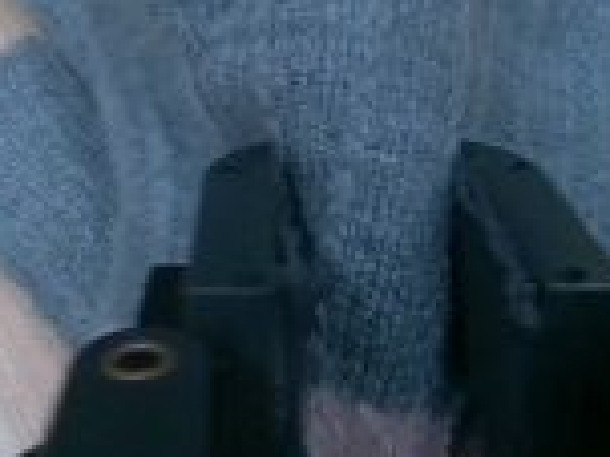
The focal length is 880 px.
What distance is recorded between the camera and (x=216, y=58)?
9.9cm

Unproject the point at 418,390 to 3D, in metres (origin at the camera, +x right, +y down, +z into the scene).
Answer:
(0.012, 0.017, 0.095)

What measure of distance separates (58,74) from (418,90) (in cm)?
6.9

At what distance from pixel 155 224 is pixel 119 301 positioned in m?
0.011

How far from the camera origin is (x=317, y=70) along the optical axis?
9.4cm

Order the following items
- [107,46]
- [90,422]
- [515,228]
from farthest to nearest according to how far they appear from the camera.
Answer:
[107,46]
[515,228]
[90,422]

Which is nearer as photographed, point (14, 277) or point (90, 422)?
point (90, 422)

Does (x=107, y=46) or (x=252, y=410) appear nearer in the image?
(x=252, y=410)

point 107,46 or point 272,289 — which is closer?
point 272,289

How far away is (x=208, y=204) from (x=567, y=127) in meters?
0.063

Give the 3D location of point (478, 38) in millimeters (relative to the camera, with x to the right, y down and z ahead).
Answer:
(22, -24, 111)

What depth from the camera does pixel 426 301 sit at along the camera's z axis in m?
0.094

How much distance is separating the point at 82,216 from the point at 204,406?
74mm

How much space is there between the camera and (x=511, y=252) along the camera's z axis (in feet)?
0.263

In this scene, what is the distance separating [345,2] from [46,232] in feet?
0.211

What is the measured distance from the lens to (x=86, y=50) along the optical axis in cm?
12.7

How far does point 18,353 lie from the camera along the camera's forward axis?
13.6 centimetres

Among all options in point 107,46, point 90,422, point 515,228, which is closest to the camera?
point 90,422

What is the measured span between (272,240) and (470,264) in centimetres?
2.2

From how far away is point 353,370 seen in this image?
95 mm

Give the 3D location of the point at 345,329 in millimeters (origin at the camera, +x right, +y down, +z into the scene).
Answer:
(4, 10, 94)

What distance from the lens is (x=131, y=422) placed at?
0.202 feet

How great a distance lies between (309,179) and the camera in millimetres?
94
